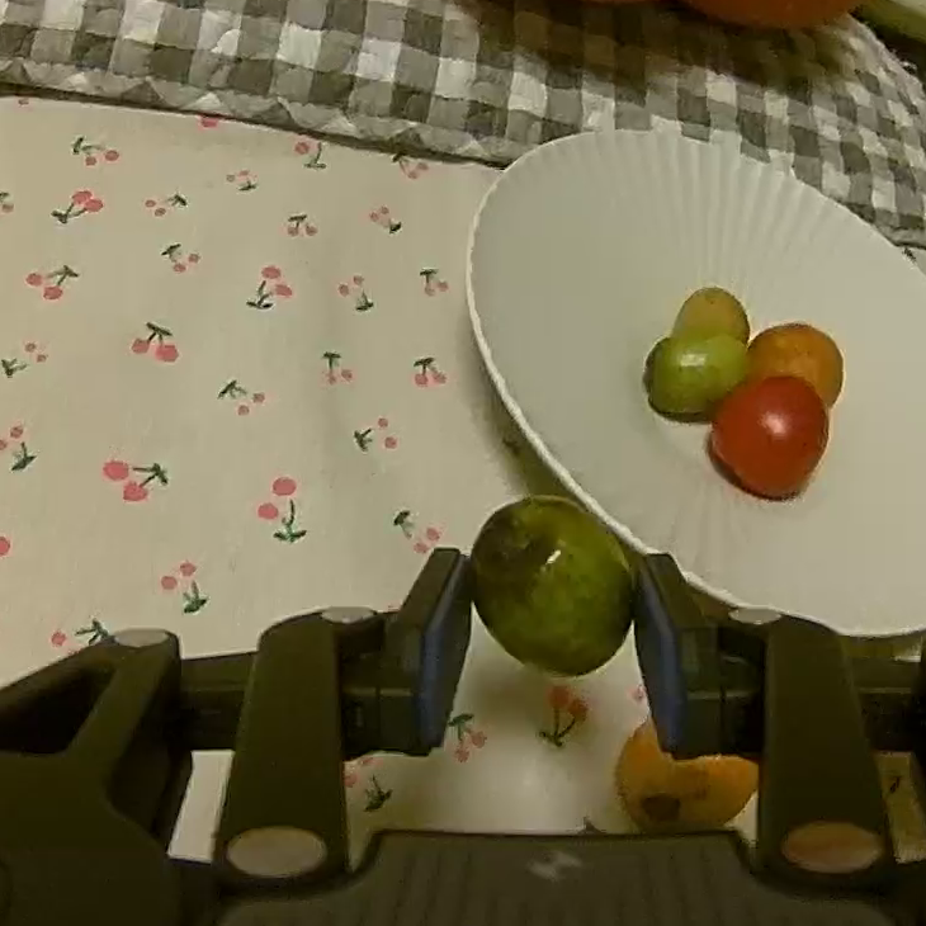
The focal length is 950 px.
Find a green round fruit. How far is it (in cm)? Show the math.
Position in the image: (552, 565)
Edges: (480, 530), (623, 642)
Apparent size = √((623 − 480)² + (642 − 530)²) = 182 px
True size ≈ 3.0 cm
Depth = focal length × true size ÷ apparent size = 950 × 3.0 ÷ 182 = 15.7 cm
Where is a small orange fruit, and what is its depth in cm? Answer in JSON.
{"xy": [685, 782], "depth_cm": 20.8}
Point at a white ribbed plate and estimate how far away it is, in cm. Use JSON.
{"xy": [566, 235], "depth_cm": 32.9}
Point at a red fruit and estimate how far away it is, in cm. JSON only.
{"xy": [768, 435], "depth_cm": 29.2}
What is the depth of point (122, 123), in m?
0.32
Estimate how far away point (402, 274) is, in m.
0.32
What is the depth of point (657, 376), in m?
0.31
